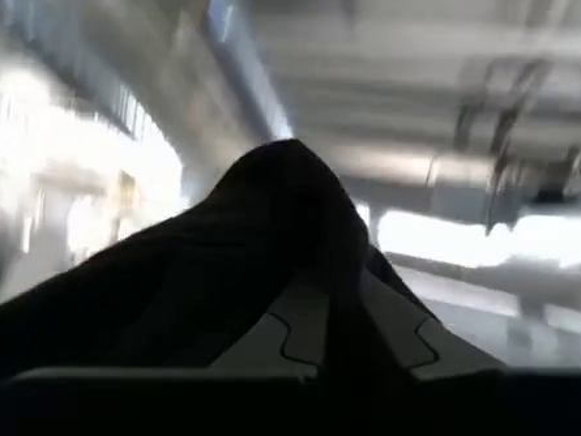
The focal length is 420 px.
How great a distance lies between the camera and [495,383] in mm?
36

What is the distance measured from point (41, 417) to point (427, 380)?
0.130 ft

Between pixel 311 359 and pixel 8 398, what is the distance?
36mm

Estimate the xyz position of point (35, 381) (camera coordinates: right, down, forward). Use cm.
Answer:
(-2.1, 1.4, 3.5)

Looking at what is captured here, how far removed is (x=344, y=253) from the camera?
0.337 feet

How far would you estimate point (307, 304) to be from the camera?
76mm

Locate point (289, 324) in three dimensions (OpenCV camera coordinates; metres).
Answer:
(0.000, 0.017, 0.069)

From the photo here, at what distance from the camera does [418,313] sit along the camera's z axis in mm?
74

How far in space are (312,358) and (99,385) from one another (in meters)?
0.032

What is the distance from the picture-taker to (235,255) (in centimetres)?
11.7

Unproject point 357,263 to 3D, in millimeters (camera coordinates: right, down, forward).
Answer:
(15, 10, 98)

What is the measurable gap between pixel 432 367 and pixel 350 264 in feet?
0.135

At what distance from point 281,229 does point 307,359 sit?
0.211 feet

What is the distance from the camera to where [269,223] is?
12.3 centimetres

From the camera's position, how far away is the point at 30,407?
3.6 centimetres

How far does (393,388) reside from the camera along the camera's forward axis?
0.193 feet

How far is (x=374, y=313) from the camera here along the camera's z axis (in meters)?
0.073
